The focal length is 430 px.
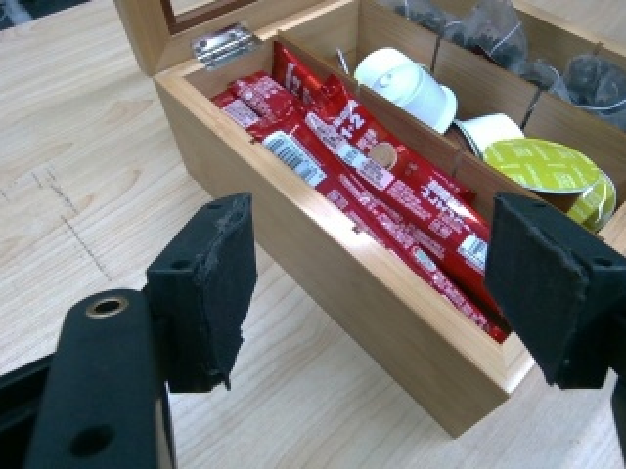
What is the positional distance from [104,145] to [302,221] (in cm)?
19.9

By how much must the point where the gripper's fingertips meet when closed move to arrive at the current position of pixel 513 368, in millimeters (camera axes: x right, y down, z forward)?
(53, 49, 28)

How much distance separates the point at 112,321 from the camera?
0.07m

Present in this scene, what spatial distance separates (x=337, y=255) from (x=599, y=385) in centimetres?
10.9

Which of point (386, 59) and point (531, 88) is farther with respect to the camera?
point (386, 59)

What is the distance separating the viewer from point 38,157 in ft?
1.00

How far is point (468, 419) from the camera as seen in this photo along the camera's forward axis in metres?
0.17

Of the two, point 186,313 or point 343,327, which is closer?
point 186,313

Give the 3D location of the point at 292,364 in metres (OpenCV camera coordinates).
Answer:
(-0.010, 0.065, 0.213)

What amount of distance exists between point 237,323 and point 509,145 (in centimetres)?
17.6

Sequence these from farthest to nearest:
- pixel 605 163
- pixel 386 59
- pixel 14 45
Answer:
pixel 14 45, pixel 386 59, pixel 605 163

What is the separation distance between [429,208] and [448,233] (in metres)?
0.01

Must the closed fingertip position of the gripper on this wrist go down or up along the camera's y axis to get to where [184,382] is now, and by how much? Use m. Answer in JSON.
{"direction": "down", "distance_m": 0.033}

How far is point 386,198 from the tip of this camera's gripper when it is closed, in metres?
0.09

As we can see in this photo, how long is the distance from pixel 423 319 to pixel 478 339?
1.9cm

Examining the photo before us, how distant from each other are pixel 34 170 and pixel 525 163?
0.31 m

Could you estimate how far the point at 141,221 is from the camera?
26.9 cm

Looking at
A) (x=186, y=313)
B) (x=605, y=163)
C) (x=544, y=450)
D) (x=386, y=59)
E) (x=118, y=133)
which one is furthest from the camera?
(x=118, y=133)

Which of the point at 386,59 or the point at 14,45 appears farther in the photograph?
the point at 14,45

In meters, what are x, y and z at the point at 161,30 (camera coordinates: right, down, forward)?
(-0.080, -0.109, 0.232)

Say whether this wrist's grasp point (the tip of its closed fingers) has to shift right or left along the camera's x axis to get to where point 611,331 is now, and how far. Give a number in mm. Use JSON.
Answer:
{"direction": "right", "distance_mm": 41}

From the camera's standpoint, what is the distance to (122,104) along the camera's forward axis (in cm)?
33.8

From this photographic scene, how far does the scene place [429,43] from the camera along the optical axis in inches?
10.22

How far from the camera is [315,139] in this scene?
205mm

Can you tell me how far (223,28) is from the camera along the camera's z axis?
9.88 inches

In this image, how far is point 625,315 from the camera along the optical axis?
0.234 ft

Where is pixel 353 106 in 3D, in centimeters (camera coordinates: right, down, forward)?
(2.1, -6.5, 21.4)
